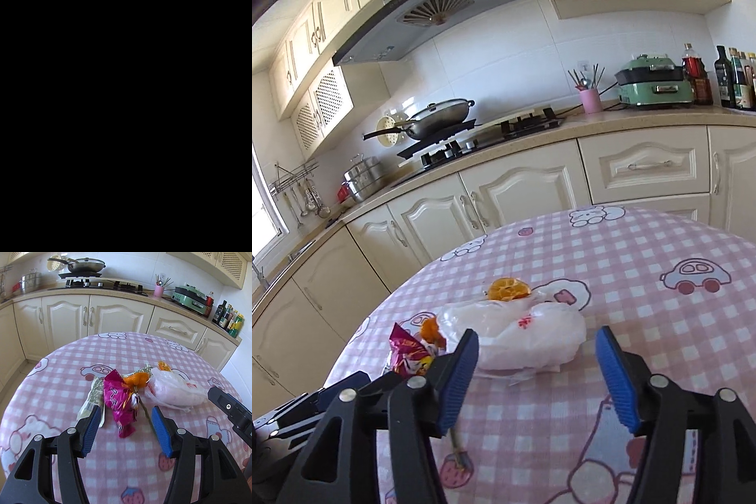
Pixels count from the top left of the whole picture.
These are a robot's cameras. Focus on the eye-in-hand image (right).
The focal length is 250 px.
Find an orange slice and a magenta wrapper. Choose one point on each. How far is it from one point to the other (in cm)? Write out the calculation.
Orange slice: at (508, 289), depth ~ 23.2 cm
Magenta wrapper: at (408, 351), depth ~ 18.7 cm
Offset in the image plane ~ 9.8 cm
Depth offset = 23.2 - 18.7 = 4.5 cm
Total distance = sqrt(offset in the image plane**2 + depth offset**2) = sqrt(9.8**2 + 4.5**2) = 10.8 cm
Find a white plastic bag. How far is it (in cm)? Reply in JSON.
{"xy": [529, 335], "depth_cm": 16.0}
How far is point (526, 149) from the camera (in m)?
0.679
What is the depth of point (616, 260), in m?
0.246
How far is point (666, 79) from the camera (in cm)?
52.3
